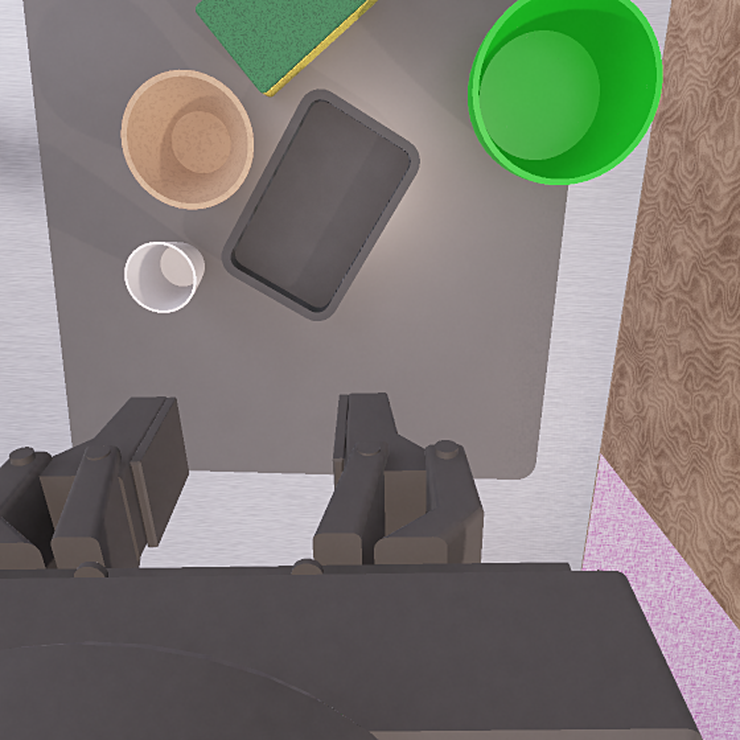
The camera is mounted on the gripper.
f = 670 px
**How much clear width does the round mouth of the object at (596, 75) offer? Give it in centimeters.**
10.3

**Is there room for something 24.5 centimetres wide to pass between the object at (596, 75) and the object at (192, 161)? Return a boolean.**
False

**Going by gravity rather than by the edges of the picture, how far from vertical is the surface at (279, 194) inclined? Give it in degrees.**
90

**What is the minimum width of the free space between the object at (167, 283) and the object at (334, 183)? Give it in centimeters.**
1.5

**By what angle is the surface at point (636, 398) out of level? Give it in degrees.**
90

